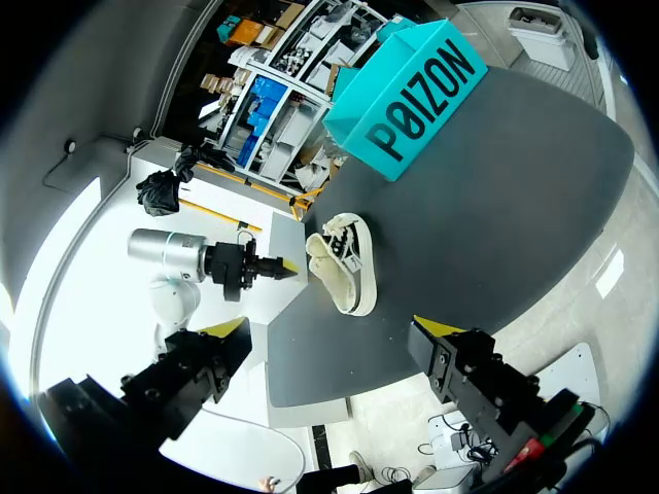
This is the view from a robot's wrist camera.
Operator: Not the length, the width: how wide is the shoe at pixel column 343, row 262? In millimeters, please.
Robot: 132
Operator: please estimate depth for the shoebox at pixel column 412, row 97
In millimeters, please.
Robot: 329
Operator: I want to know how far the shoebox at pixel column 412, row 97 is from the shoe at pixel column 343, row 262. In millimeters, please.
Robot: 362
